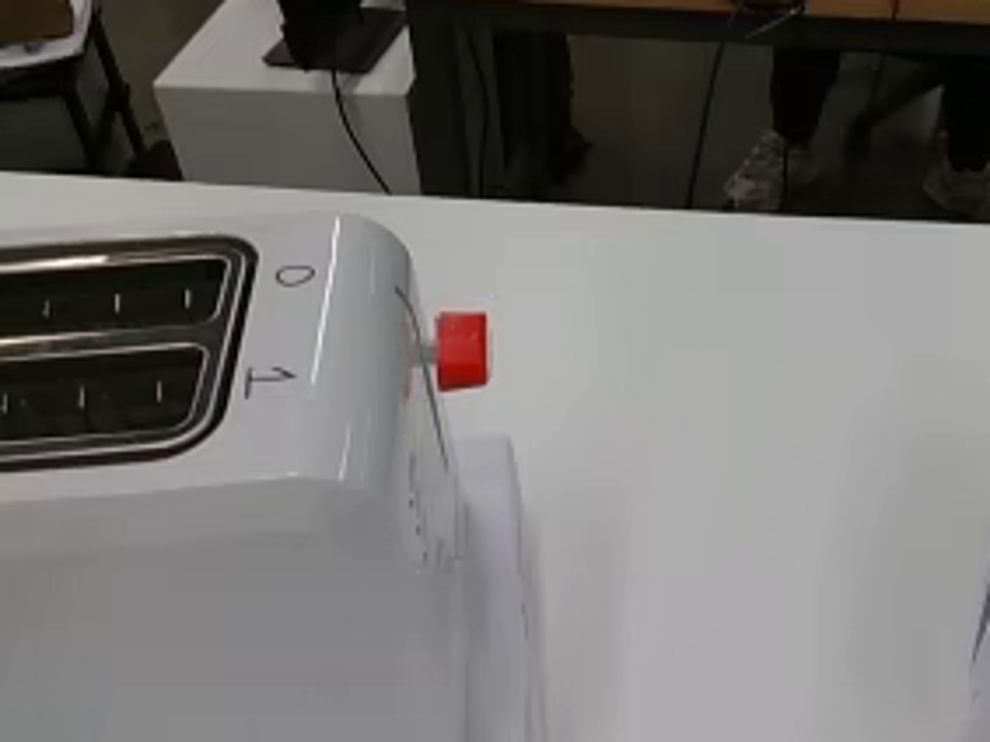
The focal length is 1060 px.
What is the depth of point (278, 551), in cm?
32.1
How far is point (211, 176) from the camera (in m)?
1.683
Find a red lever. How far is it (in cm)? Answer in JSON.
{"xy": [463, 351], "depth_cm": 40.0}
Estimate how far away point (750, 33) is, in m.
1.166
